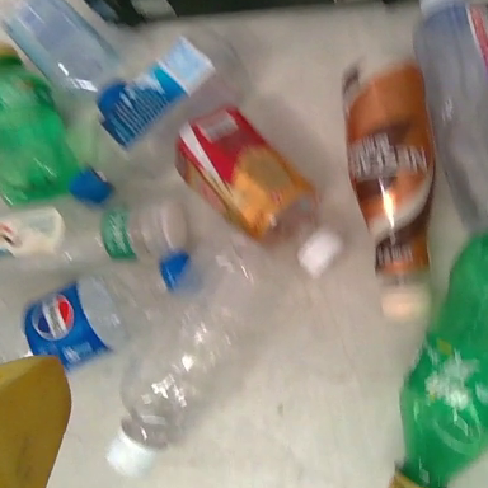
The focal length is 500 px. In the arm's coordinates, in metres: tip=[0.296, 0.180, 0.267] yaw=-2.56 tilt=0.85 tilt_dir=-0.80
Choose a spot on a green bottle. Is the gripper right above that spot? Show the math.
Green bottle: pixel (463, 388)
Where the gripper would land: (394, 385)
Gap right in the picture: about 0.038 m
Gap up in the picture: about -0.002 m
Picture right, in the arm's axes = (cos(yaw), sin(yaw)) = (cos(-2.56), sin(-2.56)) = (-0.836, -0.549)
Picture up, in the arm's axes = (-sin(yaw), cos(yaw)) = (0.549, -0.836)
Move = gap right * picture right + gap up * picture up = 0.038 * (-0.836, -0.549) + (-0.002) * (0.549, -0.836) = (-0.033, -0.019) m
Target = tip + move = (0.296, 0.180) + (-0.033, -0.019) = (0.263, 0.161) m
Distance to move = sqrt((-0.033)^2 + (-0.019)^2) = 0.038 m
Lined up (within 0.02 m)? 0.038 >= 0.02, so no
